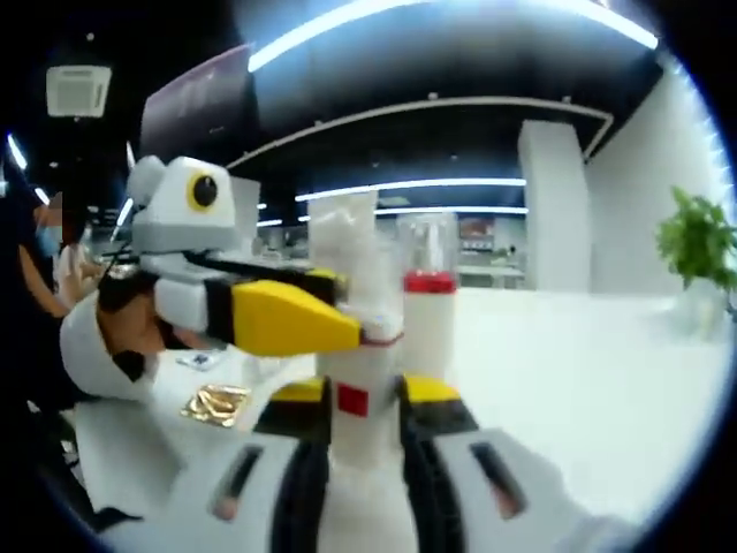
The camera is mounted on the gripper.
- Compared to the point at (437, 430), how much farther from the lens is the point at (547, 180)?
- It's 6.1 ft deeper.
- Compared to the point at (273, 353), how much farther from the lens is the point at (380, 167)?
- It's 13.6 ft deeper.
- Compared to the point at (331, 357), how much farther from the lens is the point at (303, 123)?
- It's 8.9 ft deeper.
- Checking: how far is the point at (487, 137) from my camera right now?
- The depth is 8.8 ft.
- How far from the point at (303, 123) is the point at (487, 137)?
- approx 8.5 ft
